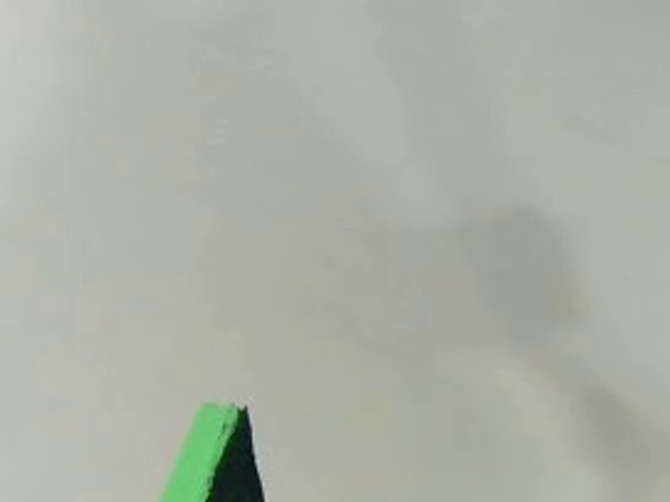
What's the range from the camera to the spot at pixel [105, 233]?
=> Around 25.3 centimeters.
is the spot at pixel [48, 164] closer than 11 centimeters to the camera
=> No.
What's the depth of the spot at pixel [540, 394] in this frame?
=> Around 23.9 centimeters.
